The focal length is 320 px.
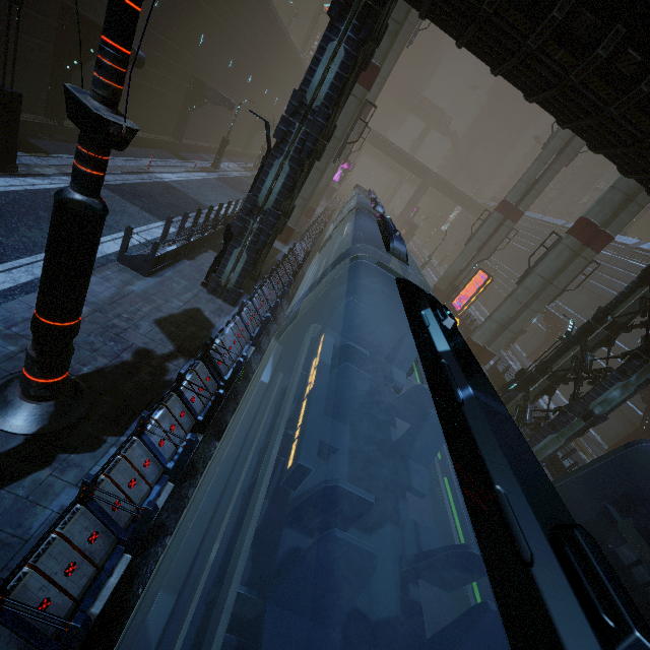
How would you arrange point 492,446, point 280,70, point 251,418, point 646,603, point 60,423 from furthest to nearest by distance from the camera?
point 280,70, point 646,603, point 60,423, point 251,418, point 492,446

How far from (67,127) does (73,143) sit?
2.30m

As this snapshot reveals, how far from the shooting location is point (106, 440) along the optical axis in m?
5.83

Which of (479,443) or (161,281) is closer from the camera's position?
(479,443)

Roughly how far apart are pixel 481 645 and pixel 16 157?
632 inches

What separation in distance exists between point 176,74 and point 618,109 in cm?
2672

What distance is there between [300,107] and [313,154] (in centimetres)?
233

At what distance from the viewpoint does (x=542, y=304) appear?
20.0 m

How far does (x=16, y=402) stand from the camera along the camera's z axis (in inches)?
209

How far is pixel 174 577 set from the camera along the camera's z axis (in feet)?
10.3

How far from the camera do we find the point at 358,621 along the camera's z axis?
277cm

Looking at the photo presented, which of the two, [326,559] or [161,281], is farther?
[161,281]

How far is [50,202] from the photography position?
34.9ft

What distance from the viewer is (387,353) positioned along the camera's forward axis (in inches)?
232

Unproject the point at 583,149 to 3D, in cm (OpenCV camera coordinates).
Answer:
(5130, -3477, 6450)

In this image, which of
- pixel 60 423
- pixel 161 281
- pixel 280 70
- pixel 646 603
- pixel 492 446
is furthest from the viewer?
pixel 280 70

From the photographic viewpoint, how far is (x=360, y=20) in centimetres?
783

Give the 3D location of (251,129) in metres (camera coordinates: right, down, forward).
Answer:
(-9.47, -25.15, 41.81)

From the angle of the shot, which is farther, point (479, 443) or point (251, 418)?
point (251, 418)

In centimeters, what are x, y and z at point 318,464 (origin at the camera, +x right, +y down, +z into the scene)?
(-7, 157, 366)

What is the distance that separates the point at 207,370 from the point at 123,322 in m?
2.68

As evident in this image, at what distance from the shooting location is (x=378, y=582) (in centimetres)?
307

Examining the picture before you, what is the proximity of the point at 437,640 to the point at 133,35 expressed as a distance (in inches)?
237
